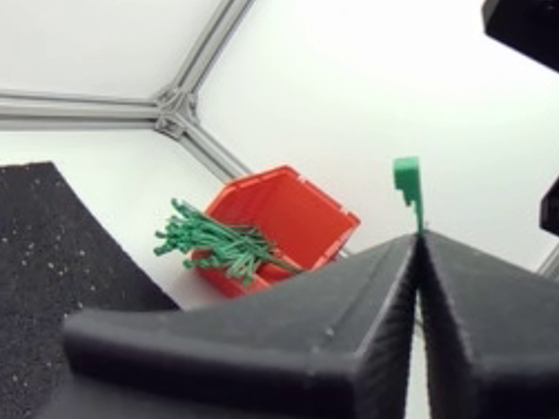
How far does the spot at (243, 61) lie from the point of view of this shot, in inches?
35.0
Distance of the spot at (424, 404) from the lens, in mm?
625
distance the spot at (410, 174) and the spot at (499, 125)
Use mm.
706
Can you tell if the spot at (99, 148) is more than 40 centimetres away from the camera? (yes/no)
yes
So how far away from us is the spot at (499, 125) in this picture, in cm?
72.6
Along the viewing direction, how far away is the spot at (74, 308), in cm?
44.3
